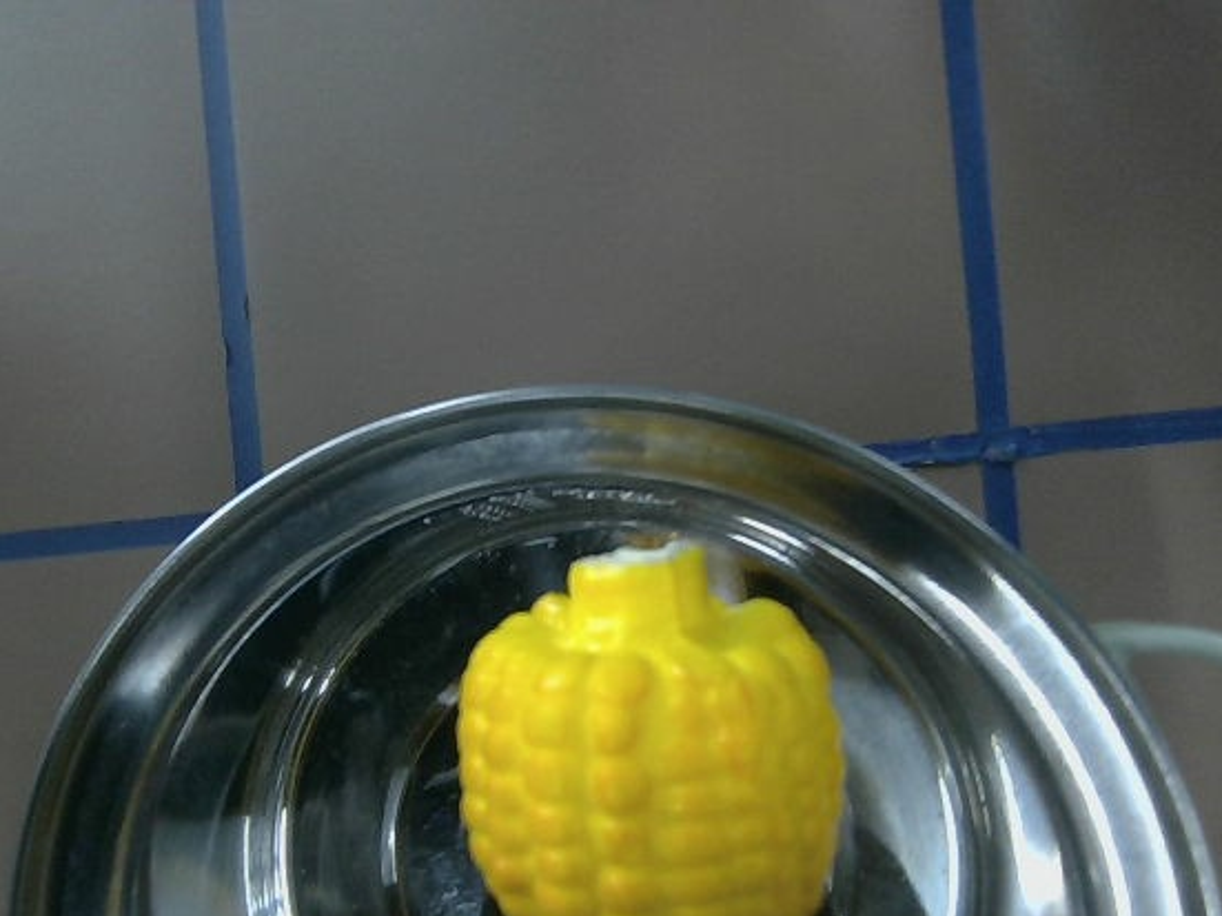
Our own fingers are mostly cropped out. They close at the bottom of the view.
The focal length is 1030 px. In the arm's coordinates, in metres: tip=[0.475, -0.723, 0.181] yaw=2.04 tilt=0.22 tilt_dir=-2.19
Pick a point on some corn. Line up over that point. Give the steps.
Corn: at (650, 733)
Spot straight below the gripper: (646, 906)
Offset right in the picture ≈ 0.004 m
Offset up in the picture ≈ 0.032 m
Picture right, in the arm's axes = (cos(yaw), sin(yaw)) = (cos(2.04), sin(2.04)) = (-0.452, 0.892)
Picture up, in the arm's axes = (-sin(yaw), cos(yaw)) = (-0.892, -0.452)
Move = offset right · picture right + offset up · picture up = 0.004 · (-0.452, 0.892) + 0.032 · (-0.892, -0.452) = (-0.030, -0.011) m
New position = tip + move = (0.475, -0.723) + (-0.030, -0.011) = (0.445, -0.734) m
Distance to move = √((-0.030)² + (-0.011)²) = 0.032 m
Lined up before the move (within 0.02 m)? 0.032 ≥ 0.02, so no
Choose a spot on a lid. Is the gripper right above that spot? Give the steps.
Lid: at (247, 830)
Spot straight below the gripper: (646, 906)
Offset right in the picture ≈ -0.105 m
Offset up in the picture ≈ -0.006 m (measured in the arm's xy plane; from this camera angle, the point appears above the landing spot)
Picture right, in the arm's axes = (cos(yaw), sin(yaw)) = (cos(2.04), sin(2.04)) = (-0.452, 0.892)
Picture up, in the arm's axes = (-sin(yaw), cos(yaw)) = (-0.892, -0.452)
Move = offset right · picture right + offset up · picture up = -0.105 · (-0.452, 0.892) + (-0.006) · (-0.892, -0.452) = (0.053, -0.091) m
New position = tip + move = (0.475, -0.723) + (0.053, -0.091) = (0.528, -0.814) m
Distance to move = √(0.053² + (-0.091)²) = 0.105 m
Lined up (within 0.02 m)? 0.105 ≥ 0.02, so no
